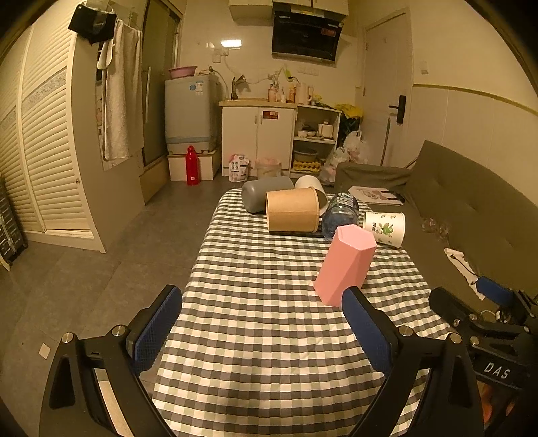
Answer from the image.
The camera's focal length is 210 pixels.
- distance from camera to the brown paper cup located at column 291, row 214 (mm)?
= 349
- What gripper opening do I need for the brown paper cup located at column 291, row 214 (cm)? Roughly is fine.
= 9
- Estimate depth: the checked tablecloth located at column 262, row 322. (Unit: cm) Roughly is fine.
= 23
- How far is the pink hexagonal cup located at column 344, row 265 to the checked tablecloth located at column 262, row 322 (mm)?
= 115
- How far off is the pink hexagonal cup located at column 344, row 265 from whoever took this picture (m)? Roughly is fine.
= 0.22
